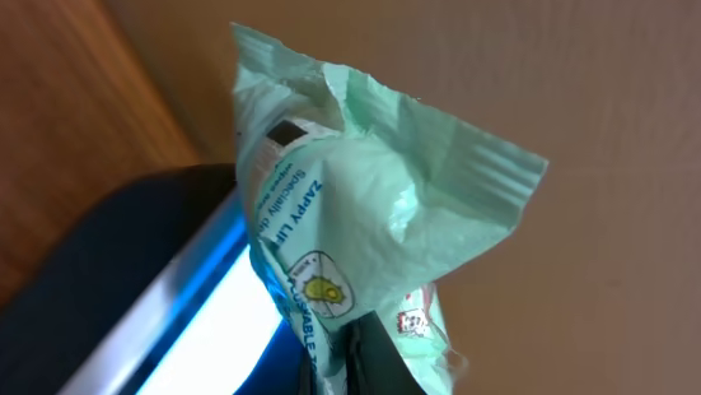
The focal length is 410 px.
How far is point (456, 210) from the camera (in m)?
0.078
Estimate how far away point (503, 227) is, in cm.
7.6
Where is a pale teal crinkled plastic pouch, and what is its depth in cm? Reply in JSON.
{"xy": [384, 190], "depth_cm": 7.7}
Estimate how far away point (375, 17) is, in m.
0.160
